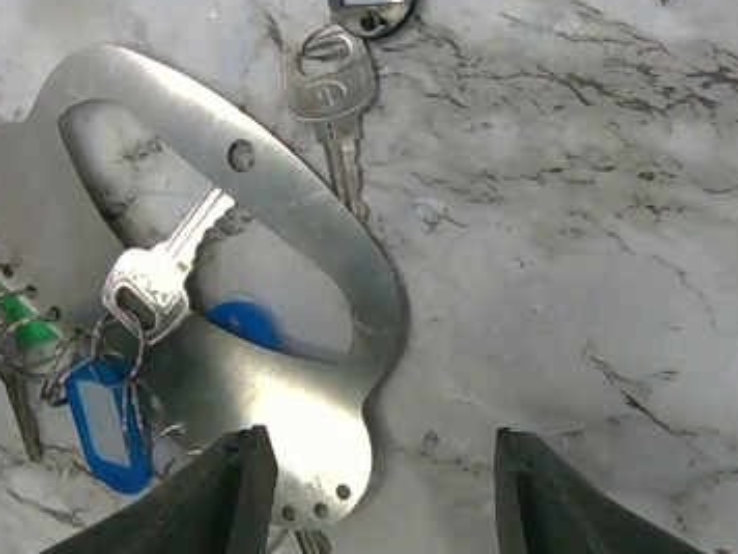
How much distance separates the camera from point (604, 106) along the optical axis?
172mm

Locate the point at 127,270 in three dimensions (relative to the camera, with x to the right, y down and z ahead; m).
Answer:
(-0.065, -0.001, 0.225)

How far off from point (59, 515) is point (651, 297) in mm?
201

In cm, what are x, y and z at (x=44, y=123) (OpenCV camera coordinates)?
(-9.2, -4.3, 23.9)

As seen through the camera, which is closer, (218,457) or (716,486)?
(218,457)

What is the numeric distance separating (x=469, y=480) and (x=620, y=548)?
11.6cm

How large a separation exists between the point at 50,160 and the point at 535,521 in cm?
19.0

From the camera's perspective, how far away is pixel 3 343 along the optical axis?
257mm

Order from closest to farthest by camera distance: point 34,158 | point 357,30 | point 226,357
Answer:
point 357,30
point 226,357
point 34,158

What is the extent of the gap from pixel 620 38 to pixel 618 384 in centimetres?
7.4

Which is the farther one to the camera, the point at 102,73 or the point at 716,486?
the point at 102,73

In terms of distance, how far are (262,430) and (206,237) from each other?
3.62 inches

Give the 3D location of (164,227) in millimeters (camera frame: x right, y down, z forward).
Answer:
(-56, -13, 228)

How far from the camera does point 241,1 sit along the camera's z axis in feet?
0.682

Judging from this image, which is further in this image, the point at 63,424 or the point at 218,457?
the point at 63,424

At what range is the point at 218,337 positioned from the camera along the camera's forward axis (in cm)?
22.0

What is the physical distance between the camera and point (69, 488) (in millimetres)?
261

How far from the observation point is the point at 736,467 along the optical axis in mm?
168

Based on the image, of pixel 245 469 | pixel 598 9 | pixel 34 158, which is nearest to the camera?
pixel 245 469

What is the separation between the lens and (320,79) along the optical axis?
0.200m

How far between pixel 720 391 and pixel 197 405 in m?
0.135

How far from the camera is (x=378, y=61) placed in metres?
0.193

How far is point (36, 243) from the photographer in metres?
0.241
